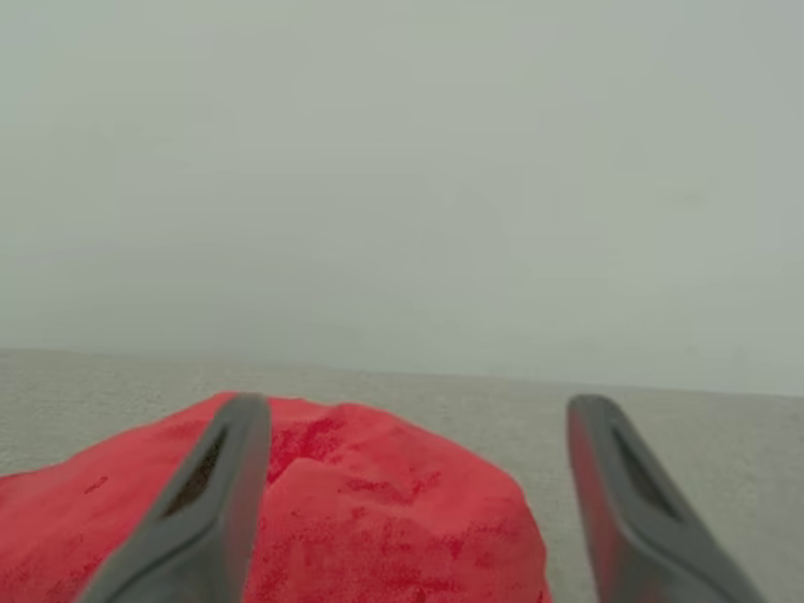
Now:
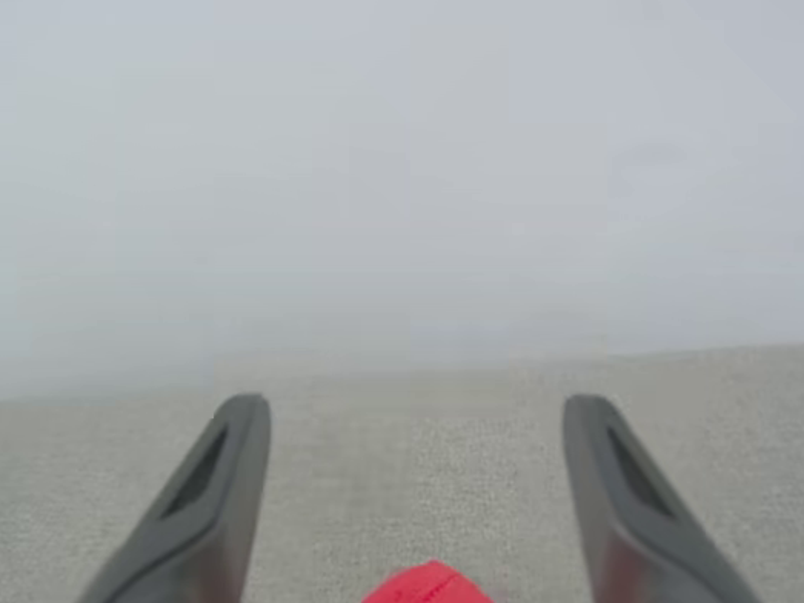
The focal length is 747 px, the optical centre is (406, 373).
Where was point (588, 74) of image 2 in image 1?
[657, 113]
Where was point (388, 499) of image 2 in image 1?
hidden
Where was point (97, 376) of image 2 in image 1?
[105, 346]
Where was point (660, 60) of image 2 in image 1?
[729, 111]
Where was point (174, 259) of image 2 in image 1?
[211, 236]
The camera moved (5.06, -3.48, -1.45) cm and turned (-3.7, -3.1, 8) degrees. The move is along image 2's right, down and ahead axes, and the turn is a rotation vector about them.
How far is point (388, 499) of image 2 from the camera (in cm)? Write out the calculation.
In image 1: hidden, so can't triangulate
Estimated depth ≈ 34.3 cm
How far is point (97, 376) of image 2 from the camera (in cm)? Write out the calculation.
In image 1: (105, 346)
Lens distortion: small
With the camera's turn undone = (105, 346) rotated by (3.7, 3.1, -8) degrees = (146, 337)
Parallax in x = 146 - 97 = 49 px
Pixels from centre = 146 - 406 = -260 px
Depth = (focal length × move right - pixels from centre × move ahead) / parallax = (747 × 5.06 - (-260) × (-1.45)) / 49 = (3779.82 - 377) / 49 = 3402.82 / 49 = 69.4 cm
